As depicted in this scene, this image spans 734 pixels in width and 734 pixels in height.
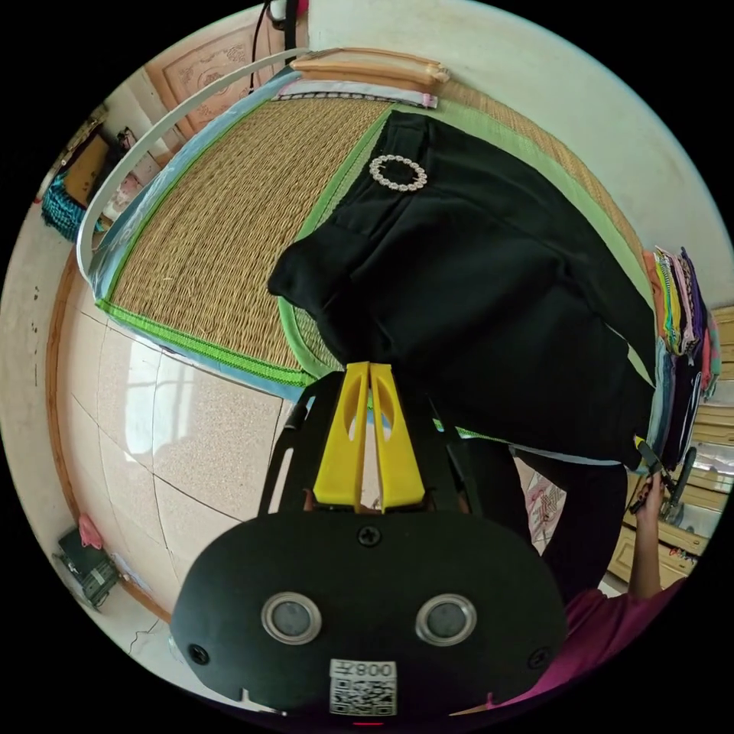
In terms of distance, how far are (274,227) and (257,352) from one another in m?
0.190

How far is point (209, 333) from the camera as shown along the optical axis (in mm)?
245

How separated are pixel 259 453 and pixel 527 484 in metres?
1.738

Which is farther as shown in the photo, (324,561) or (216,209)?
(216,209)

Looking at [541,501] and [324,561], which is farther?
[541,501]

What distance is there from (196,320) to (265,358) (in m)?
0.127

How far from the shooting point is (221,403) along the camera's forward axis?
36.97 inches

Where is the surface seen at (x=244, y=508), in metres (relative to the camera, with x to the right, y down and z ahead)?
(-0.733, 0.787, 0.979)

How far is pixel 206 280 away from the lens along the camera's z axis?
0.241 metres

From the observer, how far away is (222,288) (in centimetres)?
24.6

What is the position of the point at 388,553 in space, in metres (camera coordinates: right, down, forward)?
(0.005, 0.046, 0.043)

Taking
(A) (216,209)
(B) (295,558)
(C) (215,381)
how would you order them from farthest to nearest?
(C) (215,381) → (A) (216,209) → (B) (295,558)

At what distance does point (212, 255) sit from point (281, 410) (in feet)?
2.776

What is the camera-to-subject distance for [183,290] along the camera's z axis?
0.768 feet

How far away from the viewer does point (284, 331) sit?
25.4cm

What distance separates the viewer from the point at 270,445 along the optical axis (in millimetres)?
960

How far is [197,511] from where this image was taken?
3.054ft

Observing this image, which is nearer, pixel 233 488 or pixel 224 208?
pixel 224 208

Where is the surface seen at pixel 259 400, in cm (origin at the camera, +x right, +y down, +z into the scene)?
(-54.0, 13.1, 96.9)

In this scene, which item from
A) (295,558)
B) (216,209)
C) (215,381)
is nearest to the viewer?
(295,558)

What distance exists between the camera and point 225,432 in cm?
94.7

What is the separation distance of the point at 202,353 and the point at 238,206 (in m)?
0.244

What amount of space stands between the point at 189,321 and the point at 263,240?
0.160 m
